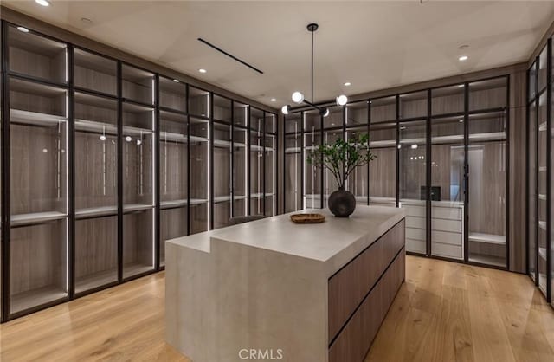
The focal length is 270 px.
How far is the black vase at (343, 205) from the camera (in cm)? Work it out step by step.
Edge pixels: (341, 189), (341, 217)
Physical size: about 27.2 cm
Apparent size = 217 - 189 = 28 px
Depth = focal length * physical size / apparent size = 270 * 27.2 / 28 = 262.3 cm
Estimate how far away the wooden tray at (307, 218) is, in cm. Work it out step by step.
Edge pixels: (290, 219), (325, 217)
Physical size: about 30.0 cm
Apparent size = sqrt((325 - 290)^2 + (219 - 217)^2) = 35 px
Depth = focal length * physical size / apparent size = 270 * 30.0 / 35 = 231.4 cm
